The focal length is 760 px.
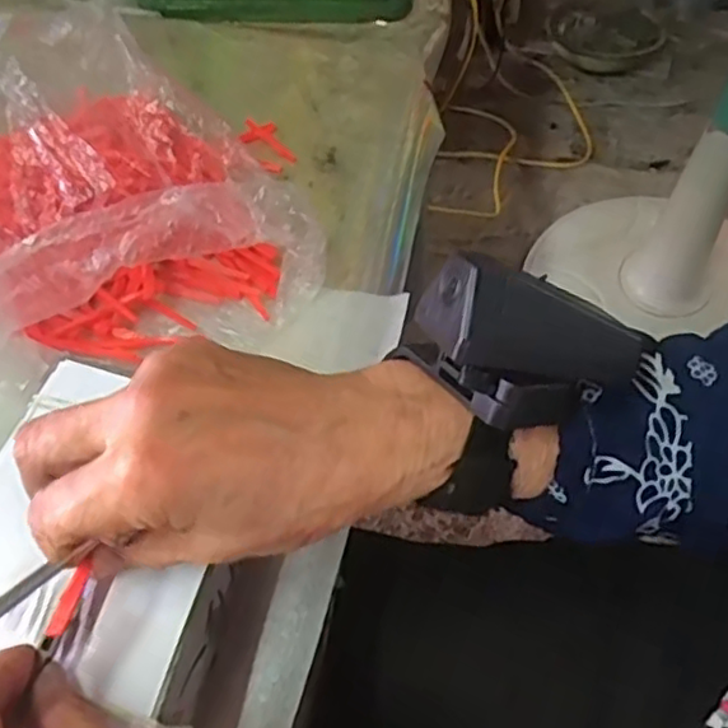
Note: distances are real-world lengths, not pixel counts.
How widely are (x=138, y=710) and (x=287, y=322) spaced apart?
20.8 centimetres

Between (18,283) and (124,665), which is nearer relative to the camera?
(124,665)

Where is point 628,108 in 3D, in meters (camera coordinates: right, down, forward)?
(0.494, -0.479, 1.395)

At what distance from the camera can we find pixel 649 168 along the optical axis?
52.11 inches

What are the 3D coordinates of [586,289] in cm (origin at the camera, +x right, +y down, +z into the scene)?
(31.6, -10.7, 107.6)

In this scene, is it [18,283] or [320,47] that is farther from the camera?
[320,47]

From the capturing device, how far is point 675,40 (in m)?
1.460

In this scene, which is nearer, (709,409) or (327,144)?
(709,409)

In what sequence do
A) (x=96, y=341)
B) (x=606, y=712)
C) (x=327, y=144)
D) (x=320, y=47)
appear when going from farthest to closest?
(x=320, y=47), (x=327, y=144), (x=96, y=341), (x=606, y=712)

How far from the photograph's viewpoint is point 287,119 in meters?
0.498

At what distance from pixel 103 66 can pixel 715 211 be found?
0.740 meters

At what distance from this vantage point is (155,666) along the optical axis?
10.45 inches

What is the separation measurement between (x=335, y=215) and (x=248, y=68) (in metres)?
0.153

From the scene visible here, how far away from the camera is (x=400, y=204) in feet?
1.543

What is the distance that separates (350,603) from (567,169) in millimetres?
1085

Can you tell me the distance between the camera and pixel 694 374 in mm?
281

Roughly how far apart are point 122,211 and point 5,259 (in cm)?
5.7

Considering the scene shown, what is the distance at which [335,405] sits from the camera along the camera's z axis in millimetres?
246

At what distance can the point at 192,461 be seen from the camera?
0.218 meters

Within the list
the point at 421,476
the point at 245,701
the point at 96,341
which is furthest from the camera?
the point at 96,341

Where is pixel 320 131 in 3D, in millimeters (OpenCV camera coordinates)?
(-29, -156, 498)

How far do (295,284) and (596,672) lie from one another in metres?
0.240

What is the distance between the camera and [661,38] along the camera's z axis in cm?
144.2
